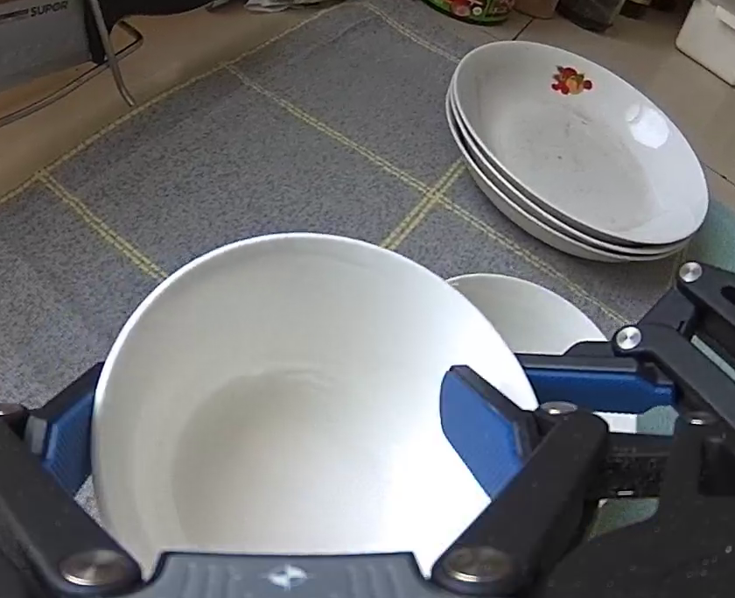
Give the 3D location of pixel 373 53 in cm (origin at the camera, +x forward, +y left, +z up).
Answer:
(45.1, -0.7, 17.7)

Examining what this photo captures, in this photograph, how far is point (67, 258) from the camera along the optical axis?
0.285m

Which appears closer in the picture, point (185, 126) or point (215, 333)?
point (215, 333)

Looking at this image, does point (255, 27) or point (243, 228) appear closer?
point (243, 228)

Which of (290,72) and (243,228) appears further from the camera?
(290,72)

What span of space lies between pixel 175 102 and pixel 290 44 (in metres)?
0.112

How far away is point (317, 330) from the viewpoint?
0.542 ft

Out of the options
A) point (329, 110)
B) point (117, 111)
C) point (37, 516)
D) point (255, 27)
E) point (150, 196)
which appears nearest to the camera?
point (37, 516)

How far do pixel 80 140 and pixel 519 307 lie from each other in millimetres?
249

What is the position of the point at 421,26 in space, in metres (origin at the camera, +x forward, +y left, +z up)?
(0.482, -0.046, 0.212)

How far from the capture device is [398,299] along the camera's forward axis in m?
0.167

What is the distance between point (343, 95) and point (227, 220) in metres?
0.139

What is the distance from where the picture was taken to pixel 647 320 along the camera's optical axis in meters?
0.168

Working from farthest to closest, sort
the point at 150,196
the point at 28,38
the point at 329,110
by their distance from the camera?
1. the point at 329,110
2. the point at 150,196
3. the point at 28,38

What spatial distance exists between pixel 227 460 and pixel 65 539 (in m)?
0.086

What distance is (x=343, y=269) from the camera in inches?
6.38

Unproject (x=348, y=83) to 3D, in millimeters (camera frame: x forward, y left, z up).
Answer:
(420, 11, 143)

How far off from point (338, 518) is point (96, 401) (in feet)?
0.216

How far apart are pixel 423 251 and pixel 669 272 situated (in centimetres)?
17.3

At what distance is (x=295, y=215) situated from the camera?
1.110 ft

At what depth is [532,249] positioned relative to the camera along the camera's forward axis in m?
0.369

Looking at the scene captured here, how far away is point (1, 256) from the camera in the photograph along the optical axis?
27.1 cm

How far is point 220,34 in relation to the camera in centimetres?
42.3
